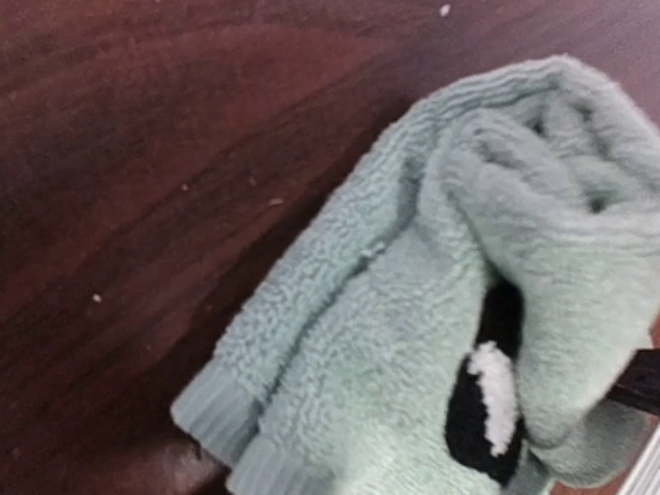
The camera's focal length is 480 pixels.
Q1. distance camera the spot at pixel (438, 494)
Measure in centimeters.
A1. Depth: 10.7 cm.

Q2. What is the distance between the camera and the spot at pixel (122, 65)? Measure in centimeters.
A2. 8.2 cm, roughly.

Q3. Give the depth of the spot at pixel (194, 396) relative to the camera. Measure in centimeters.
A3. Looks like 8.8 cm.

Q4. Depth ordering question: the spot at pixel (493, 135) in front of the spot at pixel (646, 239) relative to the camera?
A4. no

